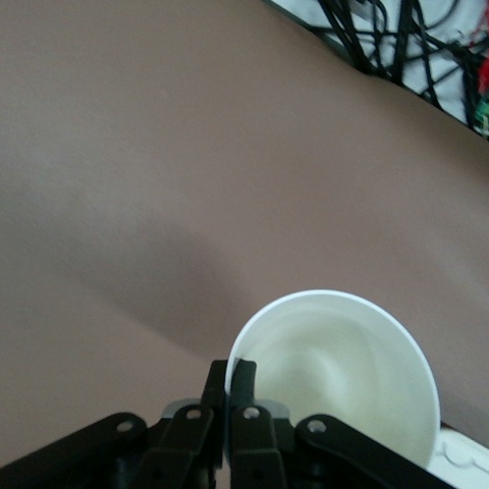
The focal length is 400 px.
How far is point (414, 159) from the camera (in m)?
0.33
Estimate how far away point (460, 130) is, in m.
0.34
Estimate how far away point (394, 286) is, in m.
0.32
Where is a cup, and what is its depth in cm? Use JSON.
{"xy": [331, 356], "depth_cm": 18.8}
